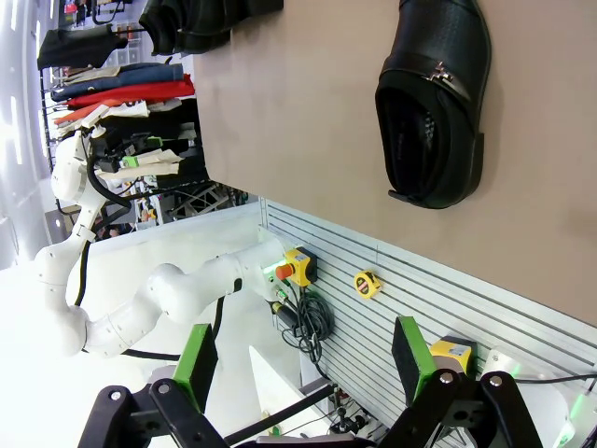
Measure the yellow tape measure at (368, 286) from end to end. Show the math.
Physical size: about 5.9 cm
Opposite edges: (356, 274), (375, 293)
Apparent size = sqrt((375 - 356)^2 + (293 - 274)^2) = 27 px
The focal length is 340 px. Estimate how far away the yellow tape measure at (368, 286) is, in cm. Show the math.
Distance from the camera = focal length * physical size / apparent size = 340 * 5.9 / 27 = 74.3 cm
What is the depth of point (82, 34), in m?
1.368
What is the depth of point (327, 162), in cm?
52.9
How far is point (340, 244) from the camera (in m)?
0.788
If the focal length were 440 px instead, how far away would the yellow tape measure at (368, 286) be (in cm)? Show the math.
Distance from the camera = focal length * physical size / apparent size = 440 * 5.9 / 27 = 96.1 cm
